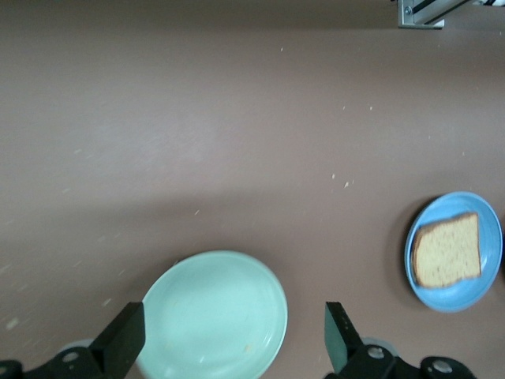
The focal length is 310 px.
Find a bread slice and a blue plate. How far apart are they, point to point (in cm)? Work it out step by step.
Bread slice: at (446, 254), depth ≈ 48.2 cm
Blue plate: at (454, 298), depth ≈ 51.1 cm
Gap in the image plane ≈ 8.6 cm
Depth gap = 51.1 - 48.2 = 2.9 cm
Straight-line distance = sqrt(gap in the image plane^2 + depth gap^2) = sqrt(8.6^2 + 2.9^2) = 9.1 cm
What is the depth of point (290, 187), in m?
0.433
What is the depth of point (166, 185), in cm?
38.5
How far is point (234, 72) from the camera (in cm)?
40.0
